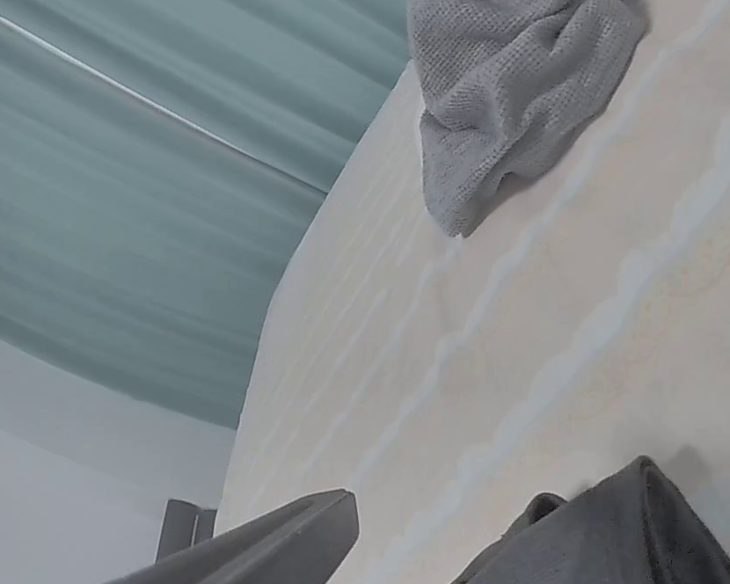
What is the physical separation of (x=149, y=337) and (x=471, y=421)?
2.295m

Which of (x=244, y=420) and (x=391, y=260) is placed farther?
(x=244, y=420)

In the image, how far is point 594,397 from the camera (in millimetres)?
138

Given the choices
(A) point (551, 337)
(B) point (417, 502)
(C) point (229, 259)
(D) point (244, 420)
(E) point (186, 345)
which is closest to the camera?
(A) point (551, 337)

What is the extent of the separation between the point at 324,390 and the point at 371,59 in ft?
4.008

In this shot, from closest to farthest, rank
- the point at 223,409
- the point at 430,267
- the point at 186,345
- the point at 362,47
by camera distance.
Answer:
the point at 430,267
the point at 362,47
the point at 186,345
the point at 223,409

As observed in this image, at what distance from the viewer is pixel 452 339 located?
0.828ft

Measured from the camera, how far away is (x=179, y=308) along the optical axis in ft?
6.904

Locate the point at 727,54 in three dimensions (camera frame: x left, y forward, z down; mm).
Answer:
(-133, 125, -96)

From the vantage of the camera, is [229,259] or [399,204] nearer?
[399,204]

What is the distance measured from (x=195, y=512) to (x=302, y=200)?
1.687 m

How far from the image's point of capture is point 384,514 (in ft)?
0.845

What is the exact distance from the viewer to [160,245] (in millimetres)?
1894

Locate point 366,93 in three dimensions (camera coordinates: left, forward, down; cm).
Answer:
(2.4, 145.3, -63.4)

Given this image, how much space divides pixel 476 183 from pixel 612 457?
162 millimetres

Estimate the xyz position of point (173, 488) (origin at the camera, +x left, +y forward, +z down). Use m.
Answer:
(1.029, 2.336, 0.971)

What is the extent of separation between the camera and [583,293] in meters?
0.162

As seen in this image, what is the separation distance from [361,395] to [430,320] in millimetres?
105

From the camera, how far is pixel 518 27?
0.658 ft

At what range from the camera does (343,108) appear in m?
1.493

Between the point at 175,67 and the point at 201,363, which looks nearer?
the point at 175,67

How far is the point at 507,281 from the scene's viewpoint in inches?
8.64

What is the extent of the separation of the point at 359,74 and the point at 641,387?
1.487m
